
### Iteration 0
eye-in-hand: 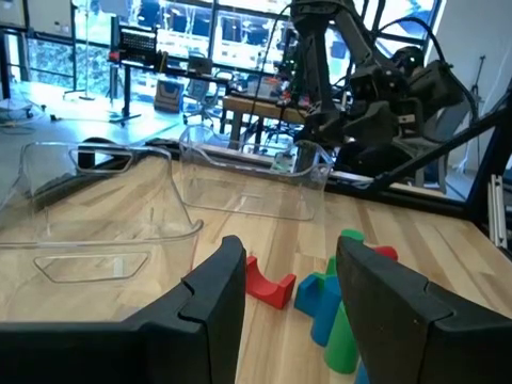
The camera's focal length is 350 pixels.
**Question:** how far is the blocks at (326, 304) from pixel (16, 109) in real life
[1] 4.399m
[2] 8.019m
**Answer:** 1

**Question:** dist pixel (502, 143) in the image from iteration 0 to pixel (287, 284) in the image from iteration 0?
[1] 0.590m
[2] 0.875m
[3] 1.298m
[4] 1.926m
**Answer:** 1

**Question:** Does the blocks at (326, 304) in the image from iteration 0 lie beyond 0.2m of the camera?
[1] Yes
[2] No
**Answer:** 1


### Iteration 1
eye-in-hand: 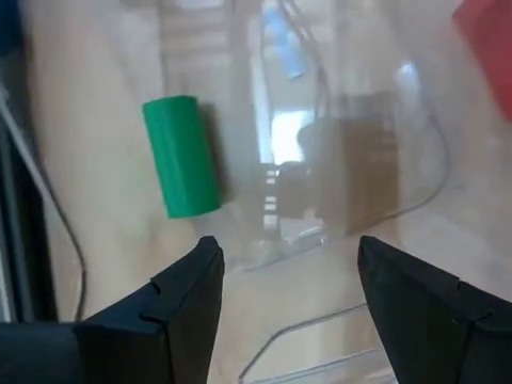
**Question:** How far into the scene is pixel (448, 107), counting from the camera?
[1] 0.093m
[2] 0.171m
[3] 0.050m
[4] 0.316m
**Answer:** 2

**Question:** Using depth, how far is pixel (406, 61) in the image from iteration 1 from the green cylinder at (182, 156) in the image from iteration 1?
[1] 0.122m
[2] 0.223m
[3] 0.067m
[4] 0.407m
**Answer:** 1


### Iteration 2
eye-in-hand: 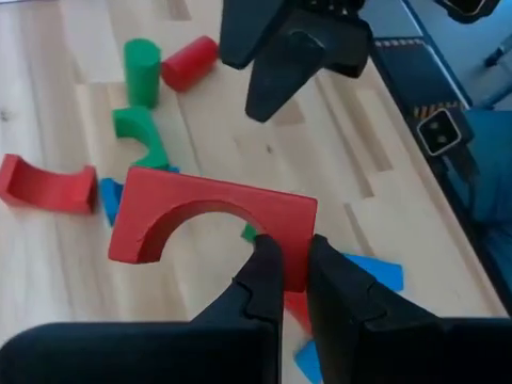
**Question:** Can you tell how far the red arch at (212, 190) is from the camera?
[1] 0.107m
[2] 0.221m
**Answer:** 1

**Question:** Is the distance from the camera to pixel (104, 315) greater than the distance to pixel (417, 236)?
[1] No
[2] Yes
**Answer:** 1

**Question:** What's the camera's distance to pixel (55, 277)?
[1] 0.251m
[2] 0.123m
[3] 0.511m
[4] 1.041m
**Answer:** 1

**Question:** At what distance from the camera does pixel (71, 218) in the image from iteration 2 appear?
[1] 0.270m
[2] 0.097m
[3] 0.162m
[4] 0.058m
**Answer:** 1

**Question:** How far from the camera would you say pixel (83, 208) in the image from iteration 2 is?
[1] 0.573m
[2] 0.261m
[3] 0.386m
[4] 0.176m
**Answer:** 2

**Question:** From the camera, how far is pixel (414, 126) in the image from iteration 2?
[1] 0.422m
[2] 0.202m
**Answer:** 1

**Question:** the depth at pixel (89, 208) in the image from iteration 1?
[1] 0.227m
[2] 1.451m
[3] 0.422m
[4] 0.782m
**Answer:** 1

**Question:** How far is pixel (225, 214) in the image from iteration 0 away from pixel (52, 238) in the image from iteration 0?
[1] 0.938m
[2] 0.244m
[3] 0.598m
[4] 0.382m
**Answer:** 2

